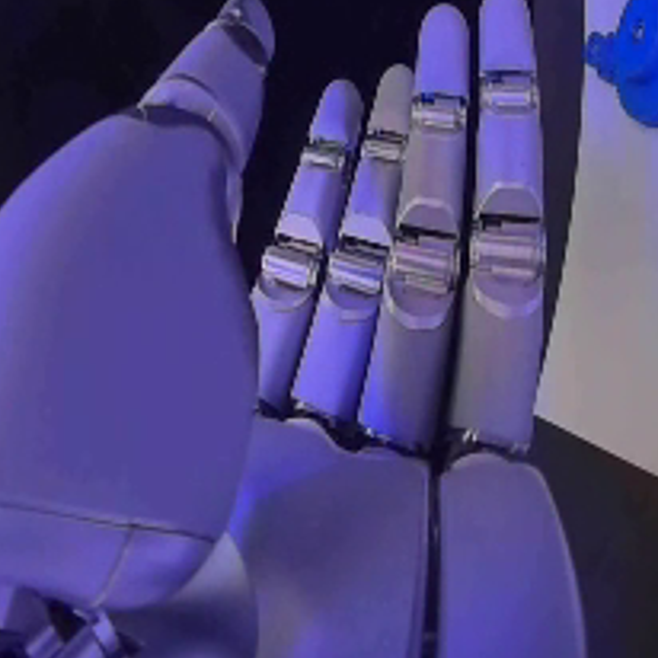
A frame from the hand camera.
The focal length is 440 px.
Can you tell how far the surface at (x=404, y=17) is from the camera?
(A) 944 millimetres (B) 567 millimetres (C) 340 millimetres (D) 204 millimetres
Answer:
(B) 567 millimetres
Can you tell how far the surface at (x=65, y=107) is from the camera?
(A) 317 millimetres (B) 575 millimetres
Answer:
(B) 575 millimetres
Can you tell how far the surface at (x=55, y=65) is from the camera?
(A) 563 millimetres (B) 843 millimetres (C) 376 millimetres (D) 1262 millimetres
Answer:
(A) 563 millimetres
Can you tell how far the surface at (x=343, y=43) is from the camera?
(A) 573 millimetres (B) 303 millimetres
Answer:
(A) 573 millimetres
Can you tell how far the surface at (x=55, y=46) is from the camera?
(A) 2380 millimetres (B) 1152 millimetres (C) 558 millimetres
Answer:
(C) 558 millimetres
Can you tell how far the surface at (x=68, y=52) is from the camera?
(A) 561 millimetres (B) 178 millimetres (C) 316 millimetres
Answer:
(A) 561 millimetres
